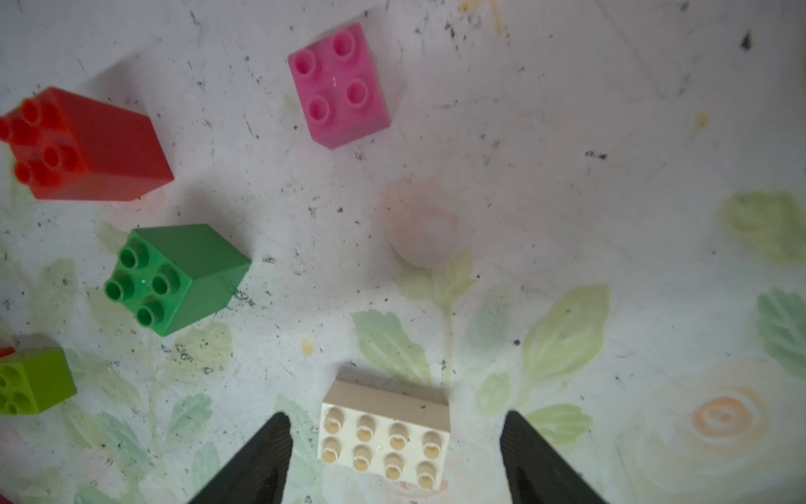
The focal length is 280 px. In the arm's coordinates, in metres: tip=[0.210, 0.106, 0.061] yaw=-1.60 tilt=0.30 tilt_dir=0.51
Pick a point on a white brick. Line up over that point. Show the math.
White brick: at (383, 441)
Where the gripper would land: (413, 344)
Error right in the picture ≈ -0.013 m
Error up in the picture ≈ -0.039 m
Picture right, in the arm's axes = (cos(yaw), sin(yaw)) = (cos(-1.60), sin(-1.60)) = (-0.029, -1.000)
Picture up, in the arm's axes = (-sin(yaw), cos(yaw)) = (1.000, -0.029)
Move = error right · picture right + error up · picture up = -0.013 · (-0.029, -1.000) + (-0.039) · (1.000, -0.029) = (-0.039, 0.014) m
Target = tip + move = (0.210, 0.106) + (-0.039, 0.014) = (0.171, 0.120) m
Distance to move = √((-0.039)² + 0.014²) = 0.041 m
Lined up before moving (within 0.02 m)? 0.041 ≥ 0.02, so no
